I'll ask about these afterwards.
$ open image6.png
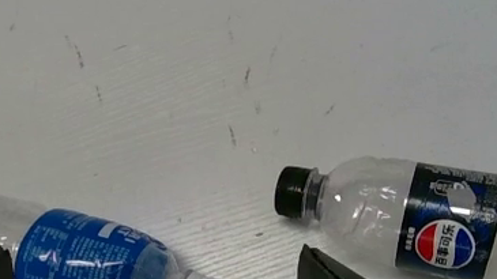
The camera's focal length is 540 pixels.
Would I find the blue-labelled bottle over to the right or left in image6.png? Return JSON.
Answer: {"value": "left"}
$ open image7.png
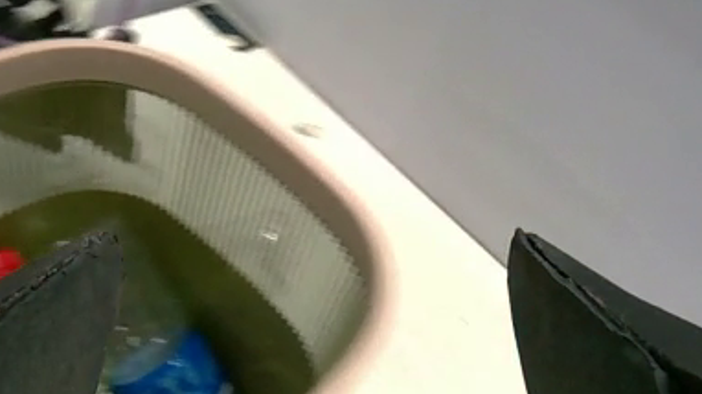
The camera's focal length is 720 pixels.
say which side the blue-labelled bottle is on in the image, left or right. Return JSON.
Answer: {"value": "left"}
